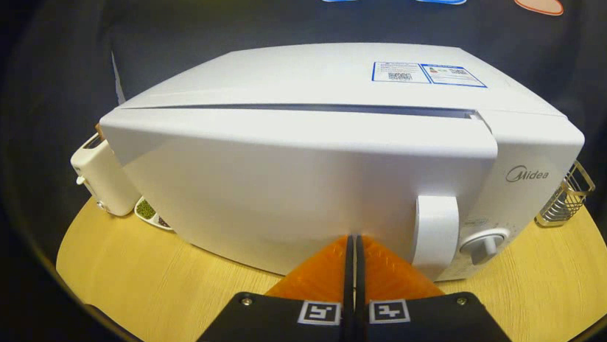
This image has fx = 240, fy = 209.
- depth from camera for the surface at x=286, y=302
- ~79 millimetres
- The door handle at x=436, y=234 and the round knob at x=483, y=245: distance?
- ~74 millimetres
- Compute the norm of the vector from the white microwave at x=336, y=163 to the surface at x=504, y=98.
- ~115 millimetres
- What distance separates the surface at x=504, y=98 from the camera?
- ~103 millimetres
- How far into the scene is the white microwave at x=336, y=163, counting from the camera?
- ~107 millimetres
- Compute the depth of the round knob at x=483, y=245 in camera coordinates.
- ~130 millimetres
